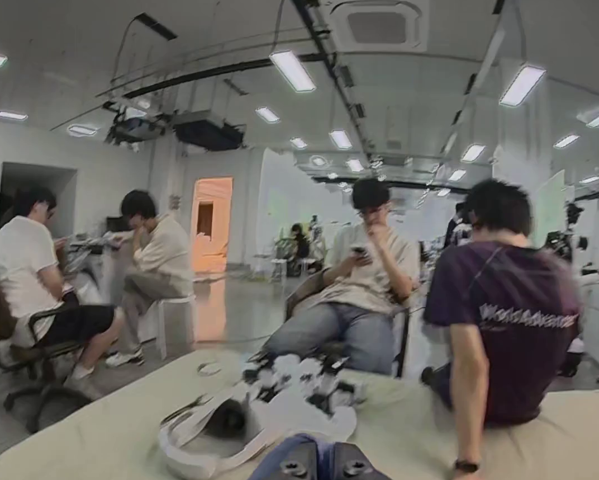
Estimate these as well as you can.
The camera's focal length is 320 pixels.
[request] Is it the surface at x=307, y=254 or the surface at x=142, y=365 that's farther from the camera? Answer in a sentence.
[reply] My answer is the surface at x=307, y=254.
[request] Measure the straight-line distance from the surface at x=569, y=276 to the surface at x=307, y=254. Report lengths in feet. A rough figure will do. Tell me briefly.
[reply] Estimated: 21 ft.
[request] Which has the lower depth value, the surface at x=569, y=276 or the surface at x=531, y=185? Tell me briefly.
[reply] Should be the surface at x=569, y=276.
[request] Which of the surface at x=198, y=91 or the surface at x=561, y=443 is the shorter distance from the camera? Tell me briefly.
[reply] The surface at x=561, y=443.
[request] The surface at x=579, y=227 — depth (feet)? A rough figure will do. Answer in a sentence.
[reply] It's 7 ft away.
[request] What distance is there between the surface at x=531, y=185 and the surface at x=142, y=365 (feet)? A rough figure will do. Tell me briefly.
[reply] approx 21 ft
